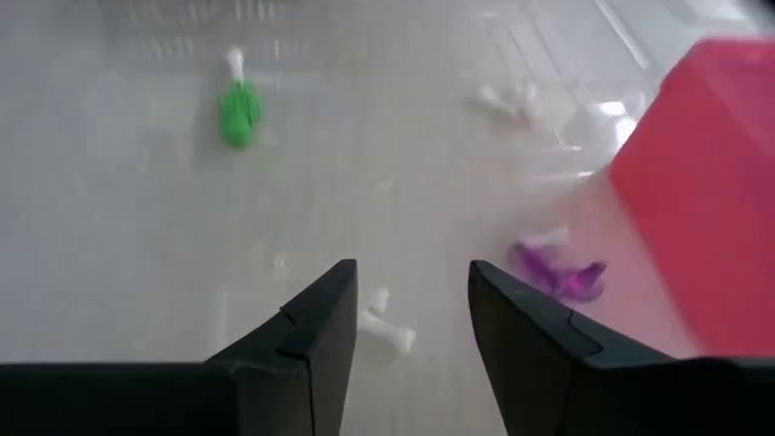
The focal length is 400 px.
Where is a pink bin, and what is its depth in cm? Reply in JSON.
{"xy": [693, 167], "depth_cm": 15.2}
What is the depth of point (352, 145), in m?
0.188
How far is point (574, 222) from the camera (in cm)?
18.4
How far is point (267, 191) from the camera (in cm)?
16.8
